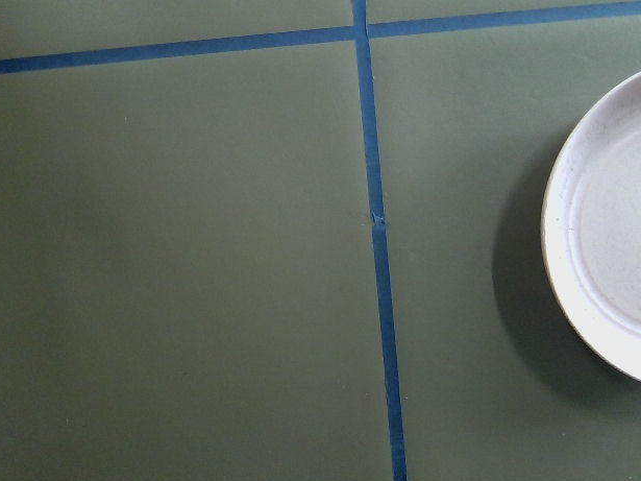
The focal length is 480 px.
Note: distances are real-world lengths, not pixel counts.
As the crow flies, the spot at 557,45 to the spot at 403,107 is 12 cm.
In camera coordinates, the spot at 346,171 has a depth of 35 cm.
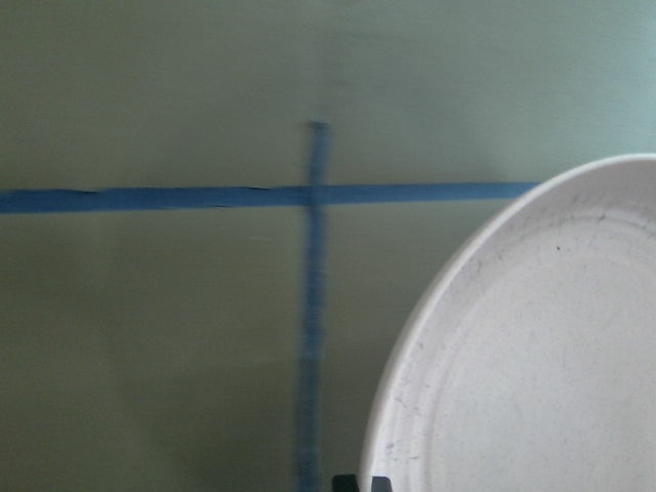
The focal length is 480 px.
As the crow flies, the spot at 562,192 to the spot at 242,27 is 16 cm.
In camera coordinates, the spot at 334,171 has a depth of 24 cm.
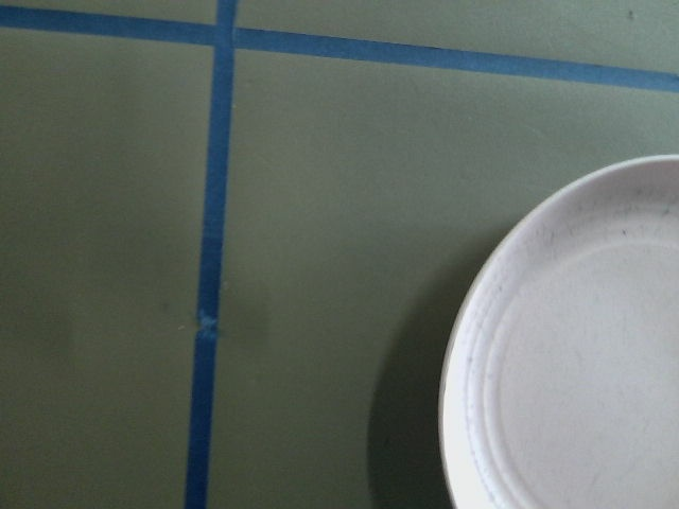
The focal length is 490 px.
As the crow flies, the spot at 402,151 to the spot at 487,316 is 9 cm.
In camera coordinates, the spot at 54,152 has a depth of 22 cm.
